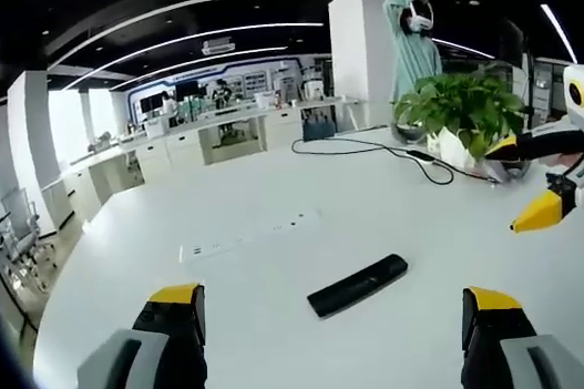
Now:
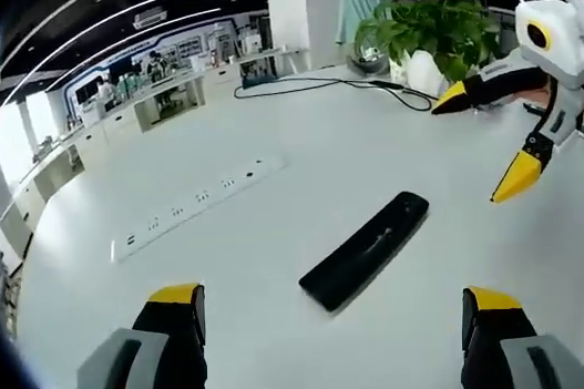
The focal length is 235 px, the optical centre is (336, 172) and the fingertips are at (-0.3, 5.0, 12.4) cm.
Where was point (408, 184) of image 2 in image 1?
[403, 248]
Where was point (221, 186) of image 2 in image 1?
[268, 229]
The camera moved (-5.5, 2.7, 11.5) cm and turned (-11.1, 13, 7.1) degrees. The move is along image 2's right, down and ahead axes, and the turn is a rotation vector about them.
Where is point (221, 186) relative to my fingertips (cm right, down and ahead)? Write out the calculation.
In image 1: (268, 229)
Lens distortion: too large to triangulate
Depth by eye ≈ 30.6 cm
Right of the camera ≈ -16.4 cm
Down from the camera ≈ 2.0 cm
Offset = (right, down, depth) − fingertips = (-16.4, 2.0, 30.6) − (-0.3, 5.0, 12.4) = (-16.1, -3.0, 18.2) cm
Between the fingers? no
